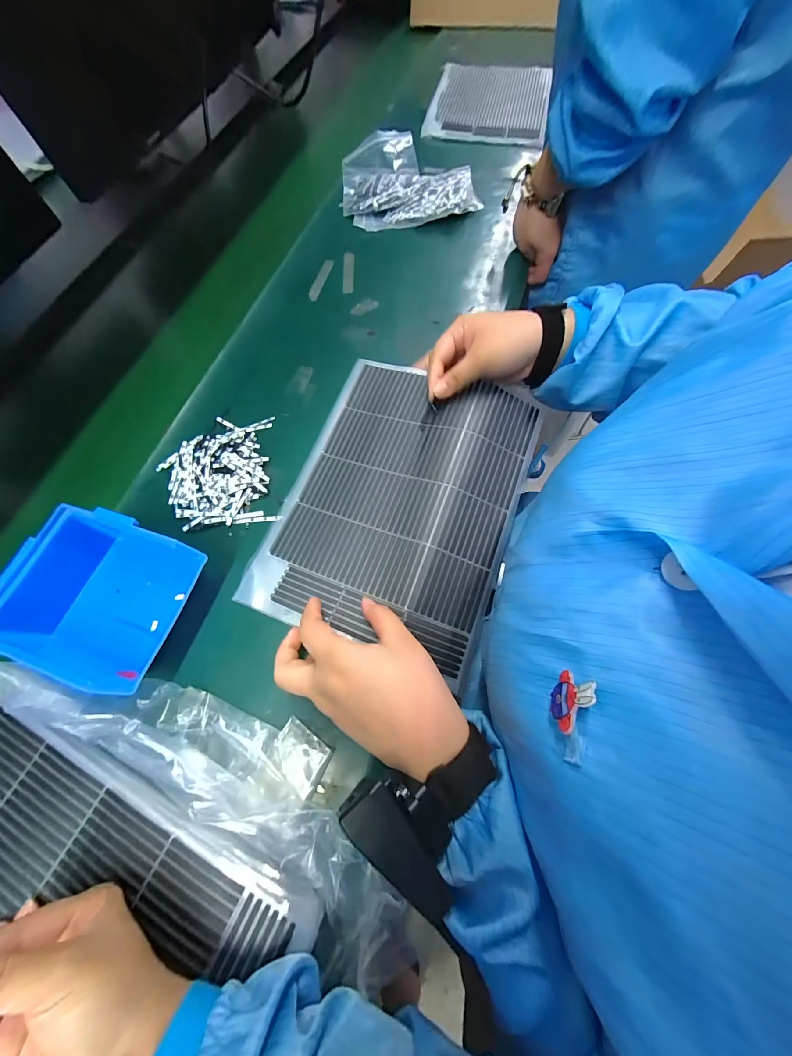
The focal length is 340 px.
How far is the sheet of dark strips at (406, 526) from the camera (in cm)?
35.1
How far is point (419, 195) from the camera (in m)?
0.571
